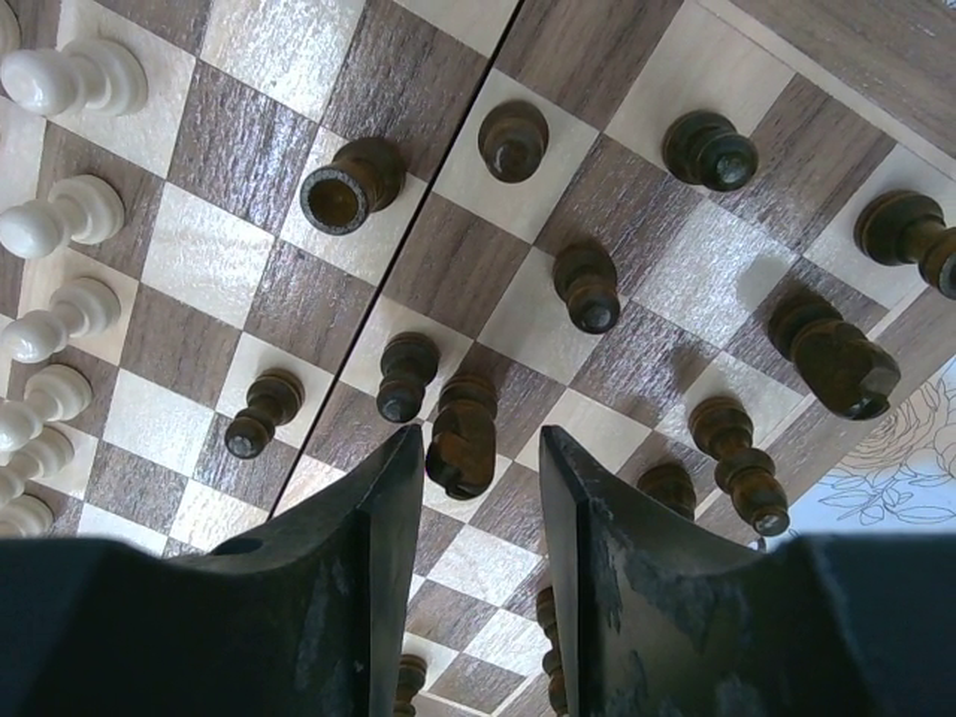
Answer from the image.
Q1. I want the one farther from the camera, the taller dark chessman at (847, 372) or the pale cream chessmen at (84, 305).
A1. That would be the pale cream chessmen.

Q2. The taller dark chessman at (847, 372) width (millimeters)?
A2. Approximately 16 millimeters.

